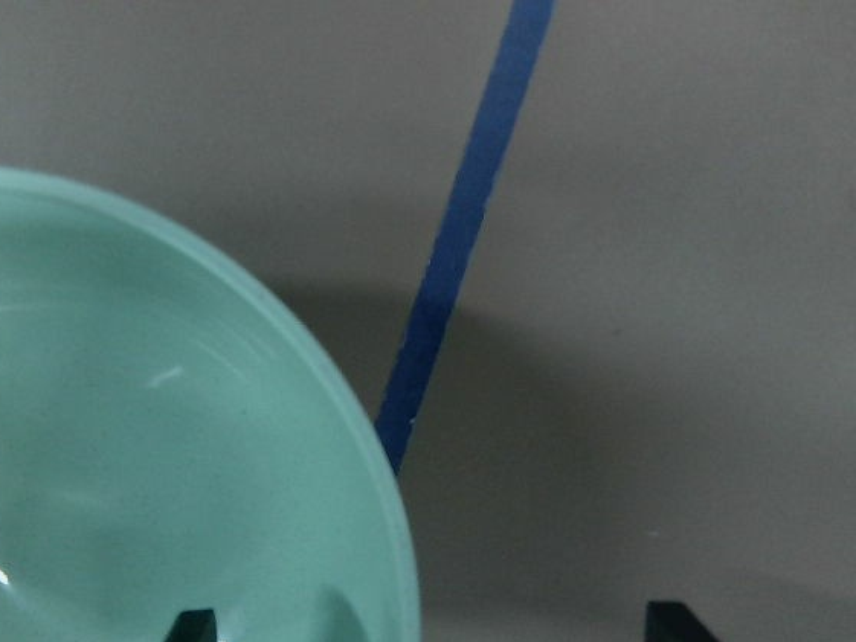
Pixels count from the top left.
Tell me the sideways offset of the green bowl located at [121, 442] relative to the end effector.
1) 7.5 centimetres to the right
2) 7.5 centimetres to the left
2
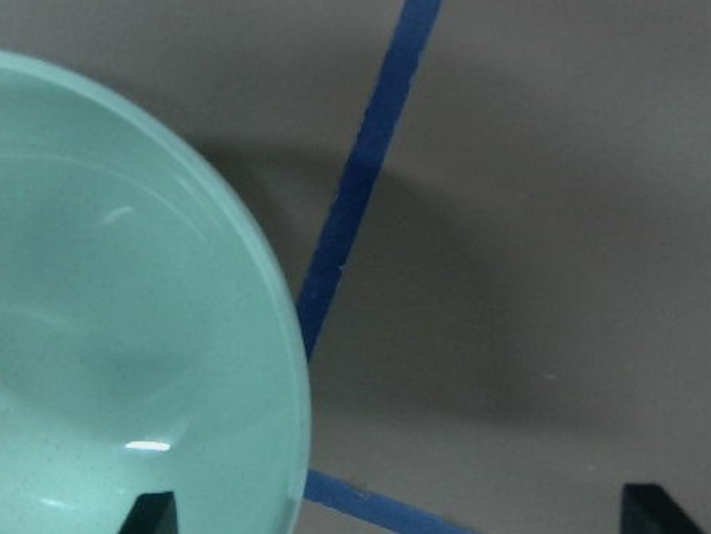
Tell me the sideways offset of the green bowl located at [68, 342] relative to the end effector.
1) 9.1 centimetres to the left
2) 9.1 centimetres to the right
1
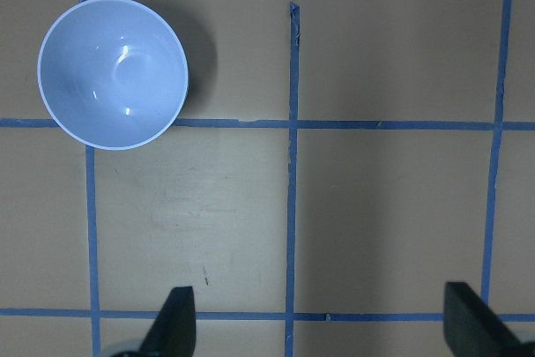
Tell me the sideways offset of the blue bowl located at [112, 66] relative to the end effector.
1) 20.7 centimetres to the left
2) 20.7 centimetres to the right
1
